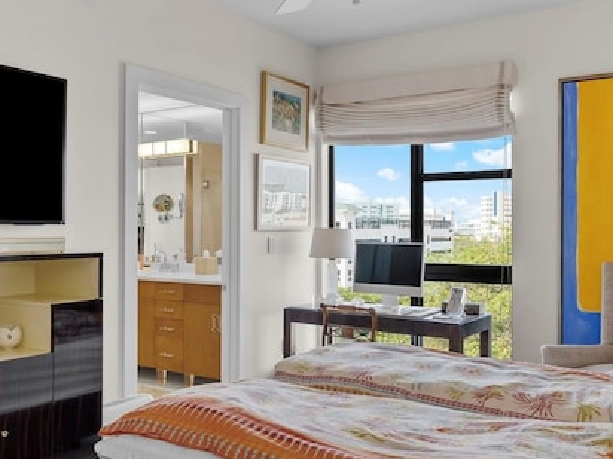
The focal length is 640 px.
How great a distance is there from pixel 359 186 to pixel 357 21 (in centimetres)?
125

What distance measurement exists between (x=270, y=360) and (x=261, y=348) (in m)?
0.15

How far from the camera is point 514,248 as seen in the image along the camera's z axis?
4198 millimetres

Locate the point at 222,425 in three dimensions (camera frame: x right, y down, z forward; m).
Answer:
(-0.21, 0.50, 1.61)

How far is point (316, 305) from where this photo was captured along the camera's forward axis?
4.55m

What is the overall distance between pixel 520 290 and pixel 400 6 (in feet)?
6.48

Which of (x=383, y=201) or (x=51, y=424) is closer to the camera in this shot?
(x=51, y=424)

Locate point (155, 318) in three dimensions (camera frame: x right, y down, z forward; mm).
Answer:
(-1237, 732, 5249)

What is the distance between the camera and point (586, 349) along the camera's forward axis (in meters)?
3.47

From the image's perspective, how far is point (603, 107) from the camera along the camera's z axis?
3869 mm

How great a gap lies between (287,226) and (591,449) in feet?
11.0

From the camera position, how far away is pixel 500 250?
4.30 meters

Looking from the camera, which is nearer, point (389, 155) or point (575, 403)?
point (575, 403)

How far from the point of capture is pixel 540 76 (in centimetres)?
410

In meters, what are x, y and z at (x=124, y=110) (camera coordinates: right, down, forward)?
(-0.96, -0.63, 3.40)

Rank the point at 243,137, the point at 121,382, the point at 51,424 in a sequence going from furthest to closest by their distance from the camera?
the point at 243,137
the point at 121,382
the point at 51,424

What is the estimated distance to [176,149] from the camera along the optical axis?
6.15 meters

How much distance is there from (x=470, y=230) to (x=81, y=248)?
8.50 feet

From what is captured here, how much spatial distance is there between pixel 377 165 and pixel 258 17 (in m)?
1.41

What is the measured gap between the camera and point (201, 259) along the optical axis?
17.8 ft

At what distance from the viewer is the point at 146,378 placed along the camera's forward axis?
5416 mm

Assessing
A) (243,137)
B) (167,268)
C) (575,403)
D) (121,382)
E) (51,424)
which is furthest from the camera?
(167,268)

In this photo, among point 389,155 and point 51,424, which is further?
point 389,155
